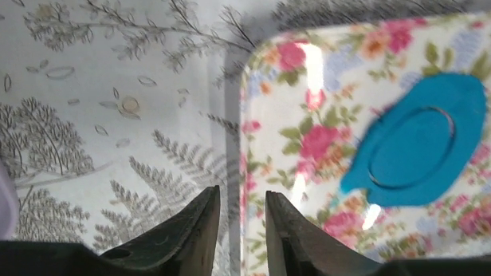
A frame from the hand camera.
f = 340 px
Operator: To centre the blue dough in a zoomed-in view, which direction should the image itself be dragged, right or left? Answer in JSON.
Robot: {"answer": "left"}
Operator: From the camera's view, to which side is the gripper displaced from the blue dough, left or right? Answer in JSON.
Robot: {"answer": "left"}
